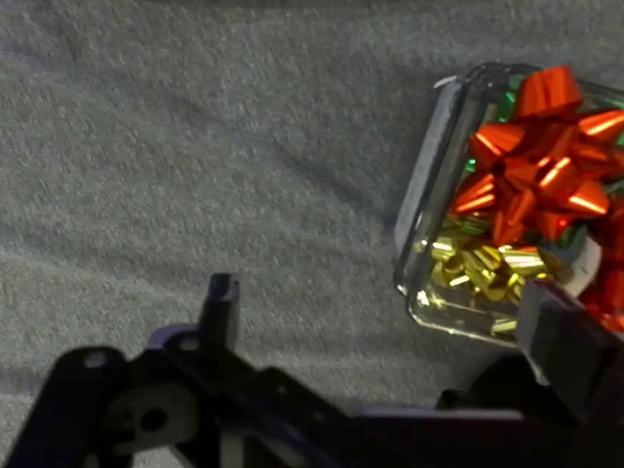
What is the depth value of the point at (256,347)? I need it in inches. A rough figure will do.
13
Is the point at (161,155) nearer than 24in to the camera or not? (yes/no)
yes
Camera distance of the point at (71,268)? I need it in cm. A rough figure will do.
31
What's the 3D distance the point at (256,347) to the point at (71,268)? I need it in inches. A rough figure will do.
5
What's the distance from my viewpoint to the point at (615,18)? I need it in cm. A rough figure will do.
27
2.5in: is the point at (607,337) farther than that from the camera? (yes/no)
yes
